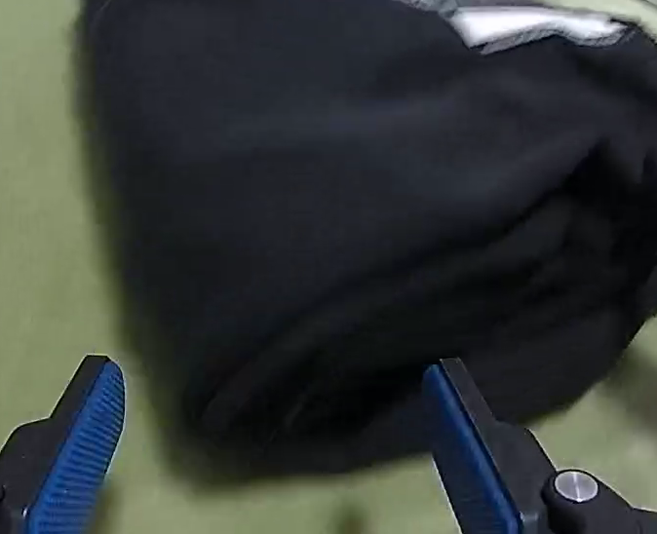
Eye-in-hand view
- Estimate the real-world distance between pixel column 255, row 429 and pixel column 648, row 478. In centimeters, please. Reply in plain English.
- Pixel column 648, row 478 lies at a distance from pixel column 255, row 429 of about 15.4 centimeters.
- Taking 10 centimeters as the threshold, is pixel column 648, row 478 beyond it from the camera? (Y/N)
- Y
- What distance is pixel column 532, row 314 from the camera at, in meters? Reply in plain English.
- From where the picture was taken, pixel column 532, row 314 is about 0.206 meters away.
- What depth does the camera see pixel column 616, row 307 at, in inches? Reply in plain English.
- The camera sees pixel column 616, row 307 at a depth of 9.0 inches.
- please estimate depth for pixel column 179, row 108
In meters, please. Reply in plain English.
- The camera is separated from pixel column 179, row 108 by 0.188 meters.
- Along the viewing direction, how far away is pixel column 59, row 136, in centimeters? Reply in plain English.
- In camera coordinates, pixel column 59, row 136 has a depth of 23.6 centimeters.
